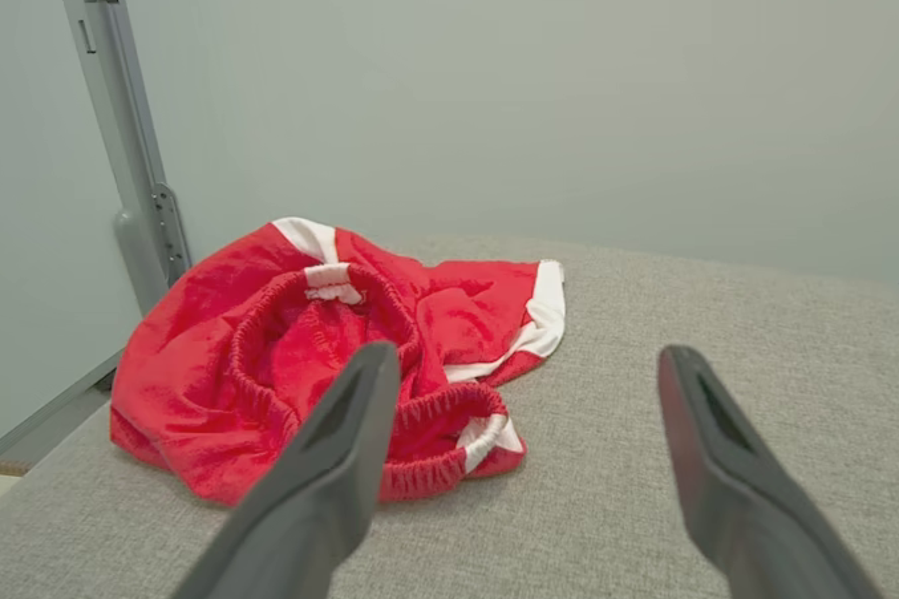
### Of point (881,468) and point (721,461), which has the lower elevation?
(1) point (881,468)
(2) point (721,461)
1

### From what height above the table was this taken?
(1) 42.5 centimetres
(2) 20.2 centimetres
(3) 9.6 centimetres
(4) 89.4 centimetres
2

